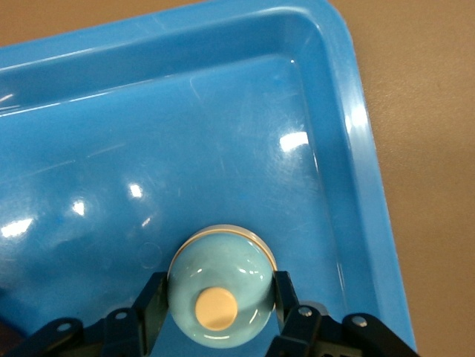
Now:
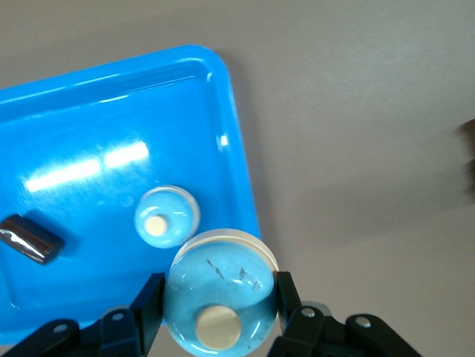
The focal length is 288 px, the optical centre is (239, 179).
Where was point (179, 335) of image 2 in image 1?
moved
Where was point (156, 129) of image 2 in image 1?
[211, 134]
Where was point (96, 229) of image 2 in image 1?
[96, 306]
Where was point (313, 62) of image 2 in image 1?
[463, 33]
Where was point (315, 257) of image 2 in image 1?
out of view
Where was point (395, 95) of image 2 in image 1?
out of view
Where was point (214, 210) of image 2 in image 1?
[307, 271]
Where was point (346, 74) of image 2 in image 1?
out of view
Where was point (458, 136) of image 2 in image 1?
out of view
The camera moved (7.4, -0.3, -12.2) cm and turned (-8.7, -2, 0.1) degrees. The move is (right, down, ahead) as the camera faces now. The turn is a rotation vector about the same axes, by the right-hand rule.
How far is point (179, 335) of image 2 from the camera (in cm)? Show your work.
Match in image 1: it moved, so can't triangulate
Depth ≈ 13.3 cm
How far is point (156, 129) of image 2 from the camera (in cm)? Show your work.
Match in image 1: (211, 134)
Lens distortion: small
With the camera's turn undone = (211, 134) rotated by (8.7, 2, -0.1) degrees = (220, 88)
Disparity in x = 220 - 156 = 64 px
Pixels from centre = 220 - 239 = -19 px
Depth = (focal length × move right - pixels from centre × move ahead) / disparity = (288 × 7.4 - (-19) × (-12.2)) / 64 = (2131.2 - 231.8) / 64 = 1899.4 / 64 = 29.7 cm
